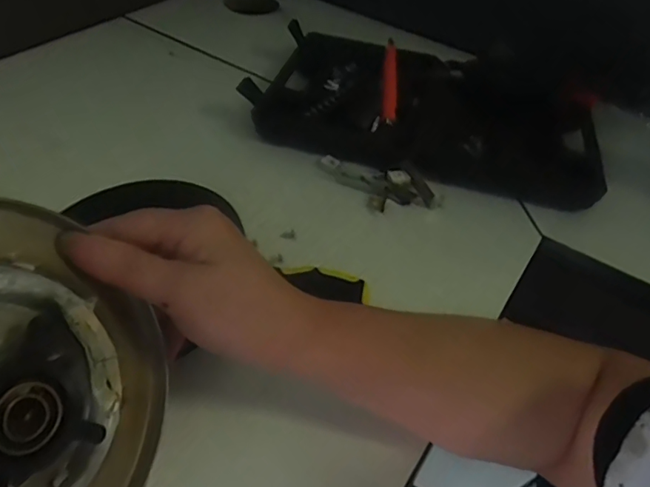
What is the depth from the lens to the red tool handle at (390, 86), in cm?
58.2
